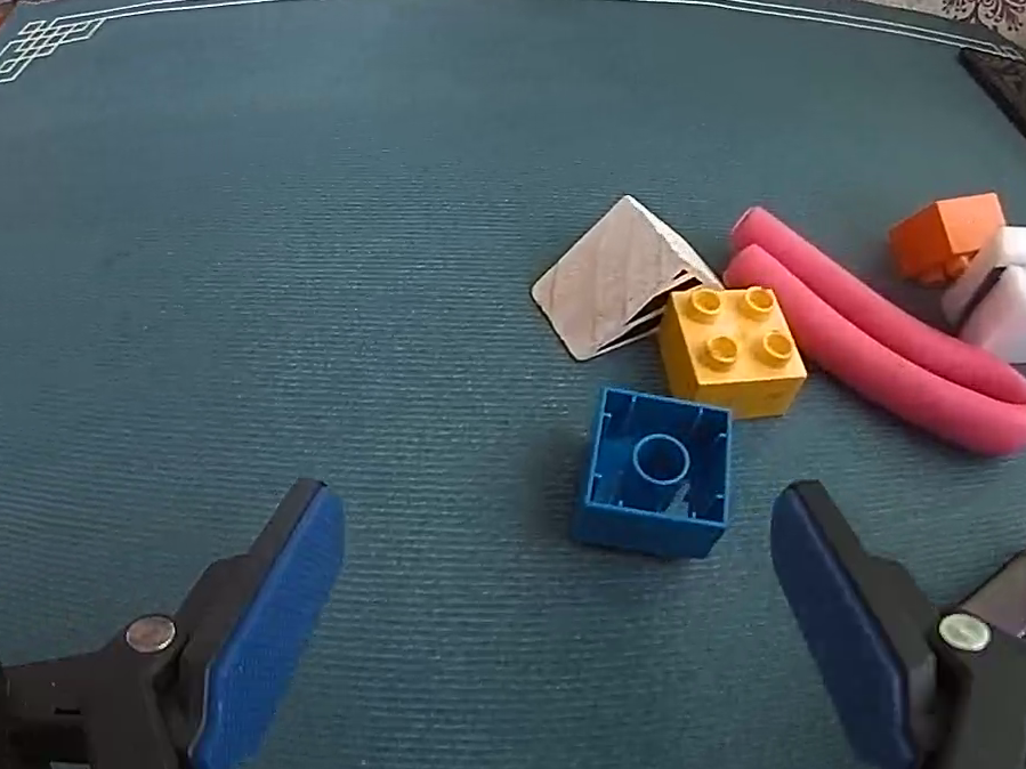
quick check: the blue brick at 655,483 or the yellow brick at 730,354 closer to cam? blue brick
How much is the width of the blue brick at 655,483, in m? 0.032
